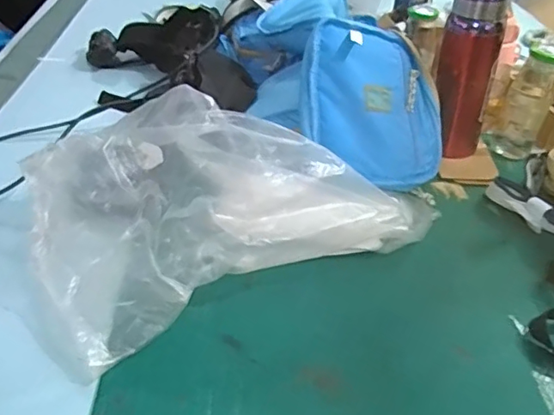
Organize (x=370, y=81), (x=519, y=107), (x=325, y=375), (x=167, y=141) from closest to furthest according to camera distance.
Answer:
(x=325, y=375)
(x=167, y=141)
(x=370, y=81)
(x=519, y=107)

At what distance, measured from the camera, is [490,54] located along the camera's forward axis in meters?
0.704

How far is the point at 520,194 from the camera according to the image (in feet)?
2.183

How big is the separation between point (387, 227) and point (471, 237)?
0.473 ft

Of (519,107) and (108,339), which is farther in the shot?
(519,107)

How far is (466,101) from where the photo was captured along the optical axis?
751 mm

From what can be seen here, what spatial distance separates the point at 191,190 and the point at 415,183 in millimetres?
277

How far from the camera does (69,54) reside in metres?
1.041

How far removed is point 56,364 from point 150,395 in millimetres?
97

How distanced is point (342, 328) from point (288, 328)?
5.6cm

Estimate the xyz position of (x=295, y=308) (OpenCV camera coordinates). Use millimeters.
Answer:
(19, 105, 554)

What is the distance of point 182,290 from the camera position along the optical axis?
19.95 inches

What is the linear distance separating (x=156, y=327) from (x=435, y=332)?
276 millimetres

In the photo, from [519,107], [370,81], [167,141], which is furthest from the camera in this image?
[519,107]

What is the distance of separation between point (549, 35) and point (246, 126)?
0.961m

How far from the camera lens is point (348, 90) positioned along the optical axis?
659 millimetres

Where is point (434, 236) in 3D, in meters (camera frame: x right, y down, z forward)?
(0.196, 0.036, 0.656)

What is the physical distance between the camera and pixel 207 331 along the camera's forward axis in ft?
1.696

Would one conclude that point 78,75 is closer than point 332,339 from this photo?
No

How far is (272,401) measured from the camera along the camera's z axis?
0.470m

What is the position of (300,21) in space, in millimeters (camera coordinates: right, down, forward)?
(35, -277, 794)

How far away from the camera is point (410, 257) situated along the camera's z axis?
2.048 ft

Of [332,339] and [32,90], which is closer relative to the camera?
[332,339]
